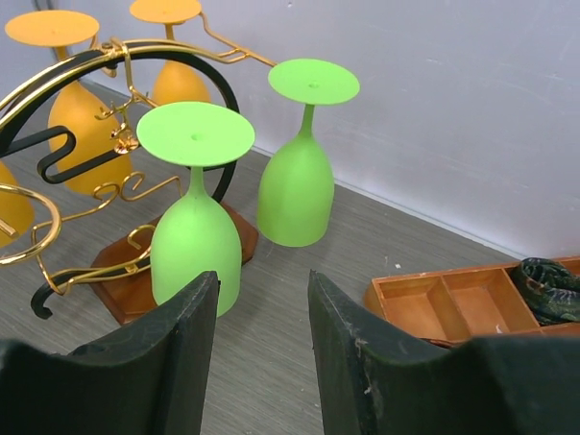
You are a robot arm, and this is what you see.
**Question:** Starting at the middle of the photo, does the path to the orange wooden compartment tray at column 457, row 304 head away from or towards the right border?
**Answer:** towards

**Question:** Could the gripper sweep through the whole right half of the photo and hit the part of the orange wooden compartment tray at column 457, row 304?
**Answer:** yes

